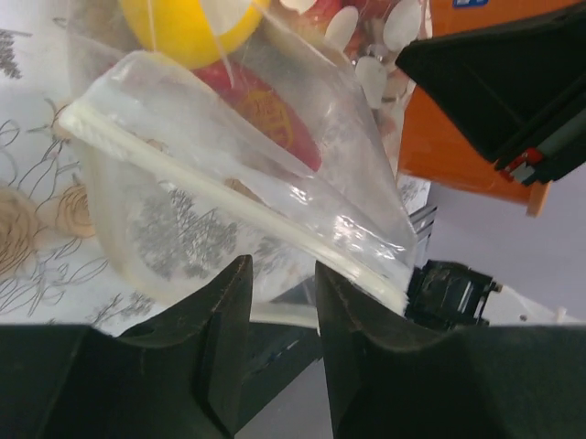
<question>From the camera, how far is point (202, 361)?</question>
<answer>2.7 inches</answer>
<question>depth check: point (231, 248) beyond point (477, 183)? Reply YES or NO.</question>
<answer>NO</answer>
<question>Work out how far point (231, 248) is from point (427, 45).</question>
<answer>6.8 inches</answer>
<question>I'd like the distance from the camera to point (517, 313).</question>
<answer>14.8 inches</answer>
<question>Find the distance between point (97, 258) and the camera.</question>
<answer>6.9 inches</answer>
